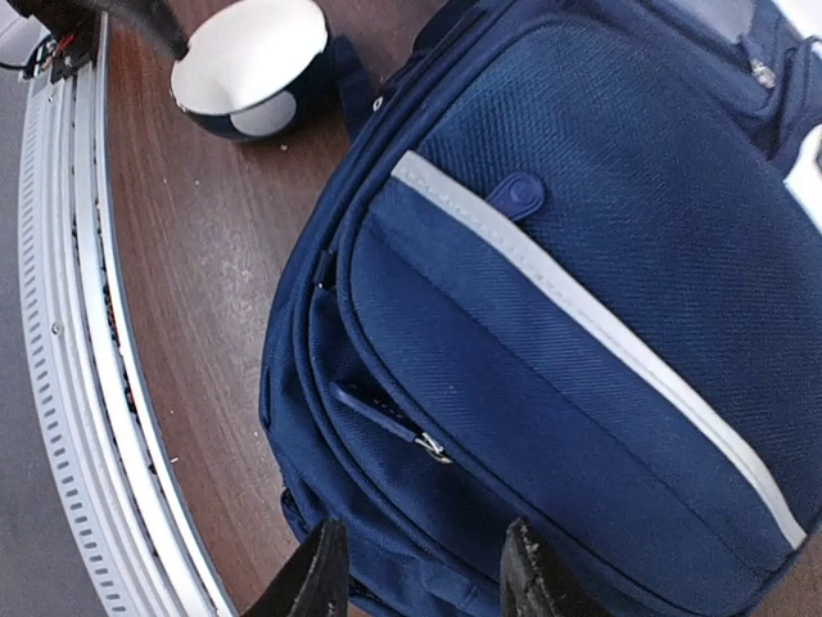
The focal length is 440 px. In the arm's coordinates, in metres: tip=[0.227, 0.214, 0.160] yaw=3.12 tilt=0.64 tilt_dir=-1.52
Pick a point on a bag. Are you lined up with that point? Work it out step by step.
Bag: at (578, 297)
Spot straight below the gripper: (430, 503)
Error right in the image ≈ 0.045 m
Error up in the image ≈ 0.061 m
Image right, in the arm's axes = (cos(yaw), sin(yaw)) = (cos(3.12), sin(3.12)) = (-1.000, 0.022)
Image up, in the arm's axes = (-sin(yaw), cos(yaw)) = (-0.022, -1.000)
Move = error right × image right + error up × image up = 0.045 × (-1.000, 0.022) + 0.061 × (-0.022, -1.000) = (-0.046, -0.060) m
Target = tip + move = (0.227, 0.214) + (-0.046, -0.060) = (0.181, 0.154) m
Distance to move = √((-0.046)² + (-0.060)²) = 0.076 m
Lined up (within 0.02 m)? 0.076 ≥ 0.02, so no
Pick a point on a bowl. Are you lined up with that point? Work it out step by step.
Bowl: at (252, 64)
Spot straight below the gripper: (430, 503)
Error right in the image ≈ -0.130 m
Error up in the image ≈ 0.273 m
Image right, in the arm's axes = (cos(yaw), sin(yaw)) = (cos(3.12), sin(3.12)) = (-1.000, 0.022)
Image up, in the arm's axes = (-sin(yaw), cos(yaw)) = (-0.022, -1.000)
Move = error right × image right + error up × image up = -0.130 × (-1.000, 0.022) + 0.273 × (-0.022, -1.000) = (0.124, -0.276) m
Target = tip + move = (0.227, 0.214) + (0.124, -0.276) = (0.351, -0.062) m
Distance to move = √(0.124² + (-0.276)²) = 0.303 m
Lined up (within 0.02 m)? 0.303 ≥ 0.02, so no
